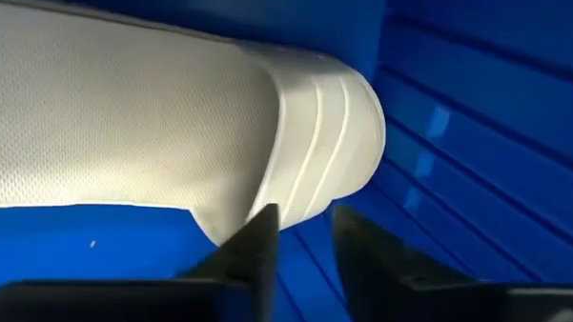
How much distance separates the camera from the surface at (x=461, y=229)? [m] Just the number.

0.187

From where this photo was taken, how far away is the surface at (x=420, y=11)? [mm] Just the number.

159

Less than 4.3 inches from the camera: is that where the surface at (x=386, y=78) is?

No

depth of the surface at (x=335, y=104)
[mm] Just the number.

143

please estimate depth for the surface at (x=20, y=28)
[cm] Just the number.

9.6

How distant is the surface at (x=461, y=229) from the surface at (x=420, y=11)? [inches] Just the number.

5.0

